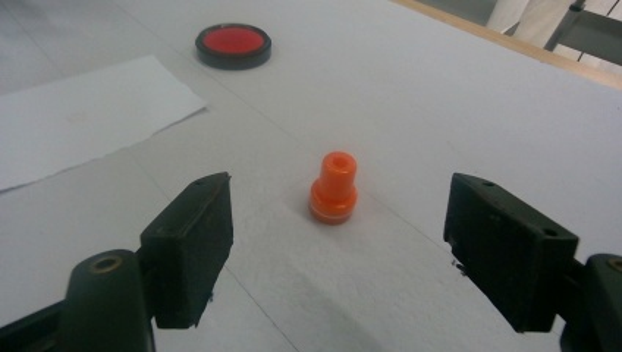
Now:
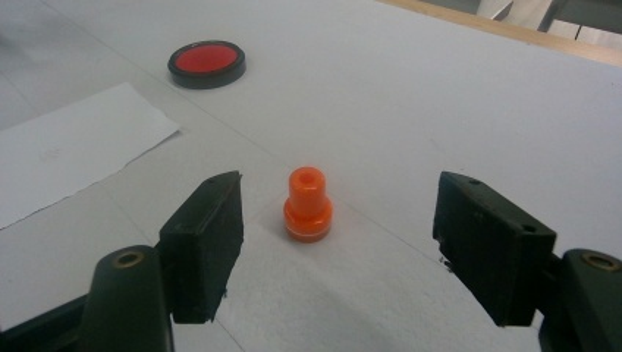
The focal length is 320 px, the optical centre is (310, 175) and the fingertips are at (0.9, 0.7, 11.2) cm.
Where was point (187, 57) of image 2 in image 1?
[214, 37]
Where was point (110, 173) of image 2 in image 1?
[138, 141]
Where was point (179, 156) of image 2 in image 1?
[205, 131]
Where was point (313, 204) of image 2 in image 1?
[342, 188]
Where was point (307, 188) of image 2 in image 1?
[339, 171]
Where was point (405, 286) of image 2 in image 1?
[421, 273]
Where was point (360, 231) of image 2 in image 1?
[379, 218]
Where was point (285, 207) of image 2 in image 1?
[312, 188]
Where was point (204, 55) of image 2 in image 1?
[232, 36]
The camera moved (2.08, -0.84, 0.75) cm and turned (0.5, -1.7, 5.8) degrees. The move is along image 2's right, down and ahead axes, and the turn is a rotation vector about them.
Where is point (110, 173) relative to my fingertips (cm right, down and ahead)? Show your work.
Match in image 1: (138, 141)
Lens distortion: small
Corrected for the turn = (138, 141) rotated by (-0.5, 1.7, -5.8) degrees = (148, 161)
Shift in x = 148 - 110 = 38 px
Pixels from centre = 148 - 310 = -162 px
Depth = (focal length * move right - pixels from centre * move ahead) / shift = (320 * 2.08 - (-162) * 0.75) / 38 = (665.6 - (-121.5)) / 38 = 787.1 / 38 = 20.7 cm
Right of the camera = (x - centre x) * depth / focal length = (110 - 310) * 20.7 / 320 = -12.9 cm
Down from the camera = (y - centre y) * depth / focal length = (173 - 175) * 20.7 / 320 = -0.1 cm
Offset = (right, down, depth) - fingertips = (-12.9, -0.1, 20.7) - (0.9, 0.7, 11.2) = (-13.8, -0.8, 9.5) cm
Between the fingers? no
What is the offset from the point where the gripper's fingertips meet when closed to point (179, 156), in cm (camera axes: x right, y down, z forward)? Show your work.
Match in image 1: (205, 131)
Lens distortion: small
Corrected for the turn = (205, 131) rotated by (-0.5, 1.7, -5.8) degrees = (212, 144)
Shift in x = 212 - 179 = 33 px
Pixels from centre = 212 - 310 = -98 px
Depth = (focal length * move right - pixels from centre * move ahead) / shift = (320 * 2.08 - (-98) * 0.75) / 33 = (665.6 - (-73.5)) / 33 = 739.1 / 33 = 22.4 cm
Right of the camera = (x - centre x) * depth / focal length = (179 - 310) * 22.4 / 320 = -9.2 cm
Down from the camera = (y - centre y) * depth / focal length = (156 - 175) * 22.4 / 320 = -1.3 cm
Offset = (right, down, depth) - fingertips = (-9.2, -1.3, 22.4) - (0.9, 0.7, 11.2) = (-10.1, -2.0, 11.2) cm
Between the fingers? no
